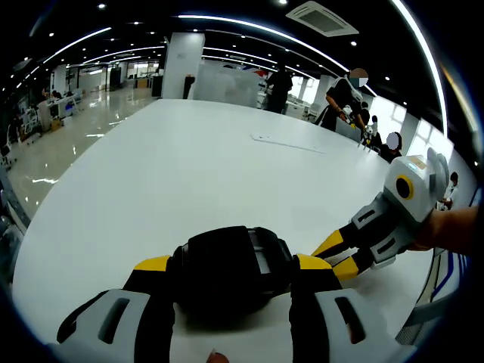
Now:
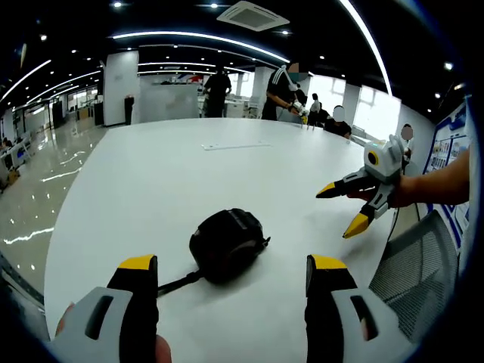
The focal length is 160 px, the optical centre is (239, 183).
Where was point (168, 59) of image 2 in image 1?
[234, 48]
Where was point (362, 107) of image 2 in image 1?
[418, 141]
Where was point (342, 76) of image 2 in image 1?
[404, 103]
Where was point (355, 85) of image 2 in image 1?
[415, 117]
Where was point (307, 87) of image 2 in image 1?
[369, 107]
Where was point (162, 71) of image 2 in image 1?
[228, 59]
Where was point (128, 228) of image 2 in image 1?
[130, 201]
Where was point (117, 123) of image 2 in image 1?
[173, 98]
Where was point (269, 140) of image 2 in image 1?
[325, 148]
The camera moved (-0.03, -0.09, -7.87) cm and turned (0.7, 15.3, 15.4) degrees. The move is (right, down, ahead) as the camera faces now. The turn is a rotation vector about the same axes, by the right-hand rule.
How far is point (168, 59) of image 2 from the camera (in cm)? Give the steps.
Match in image 1: (234, 48)
Lens distortion: too large to triangulate
Depth by eye ≈ 419.8 cm
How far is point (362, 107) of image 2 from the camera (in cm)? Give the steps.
Match in image 1: (418, 141)
Lens distortion: too large to triangulate
Depth by eye ≈ 384.2 cm
